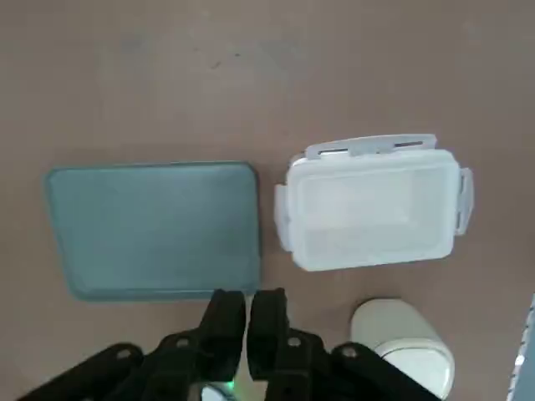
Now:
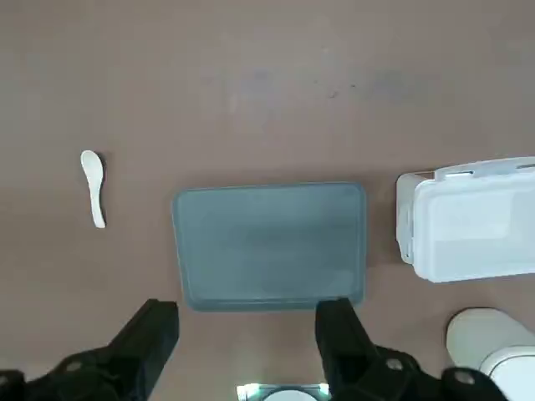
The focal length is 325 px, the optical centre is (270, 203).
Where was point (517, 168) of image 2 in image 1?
[395, 146]
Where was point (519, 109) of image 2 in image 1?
[416, 85]
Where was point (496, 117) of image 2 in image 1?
[392, 93]
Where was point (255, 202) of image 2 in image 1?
[136, 183]
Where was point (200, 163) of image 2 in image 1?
[73, 139]
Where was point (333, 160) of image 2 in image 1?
[219, 138]
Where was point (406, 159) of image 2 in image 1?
[299, 138]
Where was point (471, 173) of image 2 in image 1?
[346, 151]
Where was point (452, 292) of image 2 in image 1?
[355, 282]
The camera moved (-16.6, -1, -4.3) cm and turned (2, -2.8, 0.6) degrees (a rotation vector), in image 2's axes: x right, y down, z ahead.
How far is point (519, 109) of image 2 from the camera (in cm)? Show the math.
In image 1: (416, 85)
Lens distortion: small
Without the rotation = (416, 85) rotated by (-2, 2.8, -0.6) degrees = (432, 93)
Shift in x = 432 - 519 = -87 px
Pixels from centre = 432 - 270 = 162 px
Depth = (focal length · move right - pixels from centre · move ahead) / shift = (325 · (-16.6) - 162 · (-4.3)) / (-87) = (-5395 - (-696.6)) / (-87) = -4698.4 / (-87) = 54.0 cm
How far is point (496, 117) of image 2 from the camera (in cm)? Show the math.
In image 1: (392, 93)
Lens distortion: small
Without the rotation = (392, 93) rotated by (-2, 2.8, -0.6) degrees = (408, 102)
Shift in x = 408 - 496 = -88 px
Pixels from centre = 408 - 270 = 138 px
Depth = (focal length · move right - pixels from centre · move ahead) / shift = (325 · (-16.6) - 138 · (-4.3)) / (-88) = (-5395 - (-593.4)) / (-88) = -4801.6 / (-88) = 54.6 cm
